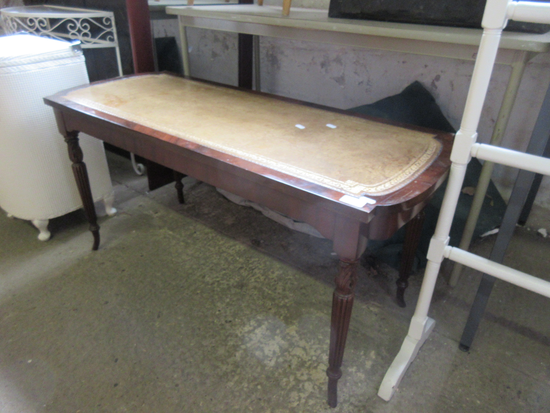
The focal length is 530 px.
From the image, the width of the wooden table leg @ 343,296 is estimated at 4 cm.
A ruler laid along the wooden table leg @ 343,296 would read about 42 cm.
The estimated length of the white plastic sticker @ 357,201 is 7 cm.
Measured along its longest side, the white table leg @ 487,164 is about 67 cm.
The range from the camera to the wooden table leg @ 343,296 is 121 cm.
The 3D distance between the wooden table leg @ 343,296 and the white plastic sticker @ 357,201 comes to 25 cm.
